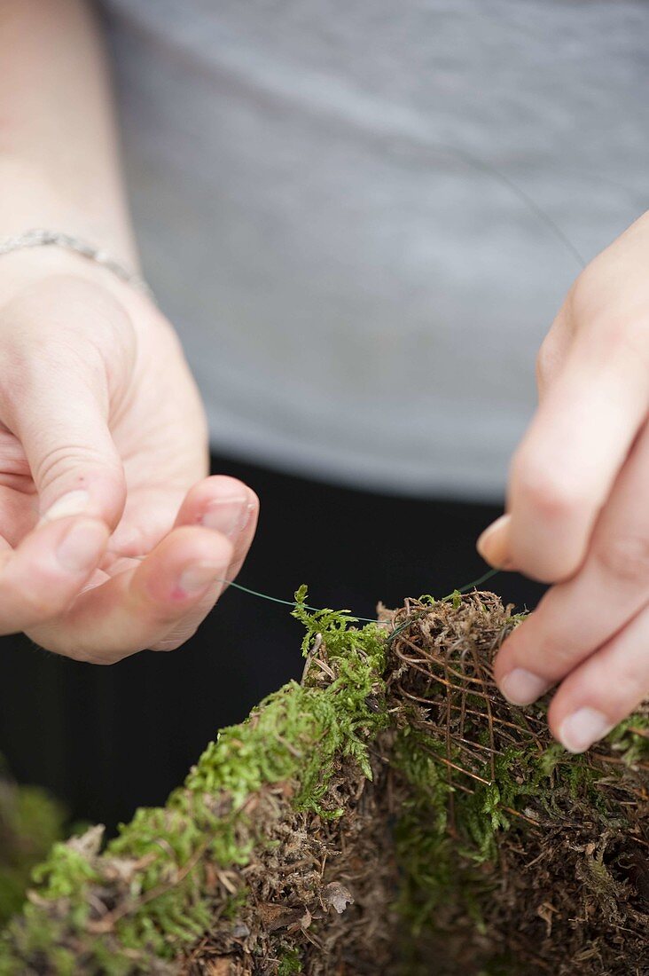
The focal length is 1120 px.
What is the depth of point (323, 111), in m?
0.392
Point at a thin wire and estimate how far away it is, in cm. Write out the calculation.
Location: (350, 614)
Edge pixels: (215, 581), (499, 571)
Size in the image = √((499 − 215)² + (581 − 571)²) = 284 px
Actual size ≈ 7.8 cm
Depth = focal length × actual size ÷ size in the image = 1120 × 7.8 ÷ 284 = 30.8 cm
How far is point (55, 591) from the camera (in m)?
0.252
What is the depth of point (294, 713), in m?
0.262
